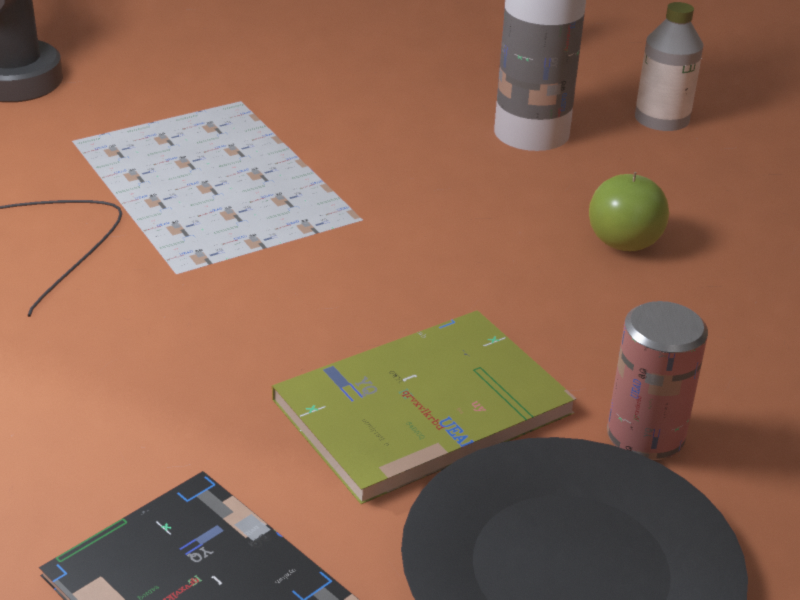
the bottle at x=670, y=71 vs the book at x=420, y=404 nearer camera: The book
depth of the spot at x=610, y=416: 3.7 feet
est. distance the spot at x=610, y=416 to the book at x=420, y=404: 0.5 feet
closest between the spot at x=35, y=90 and the spot at x=259, y=579: The spot at x=259, y=579
